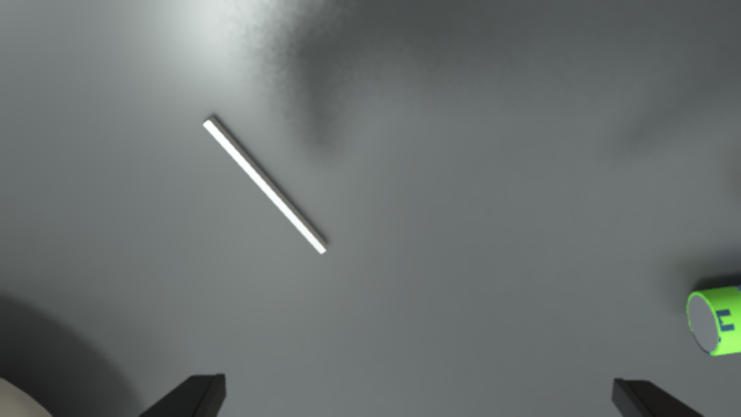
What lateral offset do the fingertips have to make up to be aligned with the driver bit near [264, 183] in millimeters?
Left 51 mm.

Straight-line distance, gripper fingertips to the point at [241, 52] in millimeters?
122 mm.

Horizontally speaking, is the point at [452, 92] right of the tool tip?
Yes.

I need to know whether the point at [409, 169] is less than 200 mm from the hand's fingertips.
Yes.

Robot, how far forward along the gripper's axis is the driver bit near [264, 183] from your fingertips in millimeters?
87 mm.

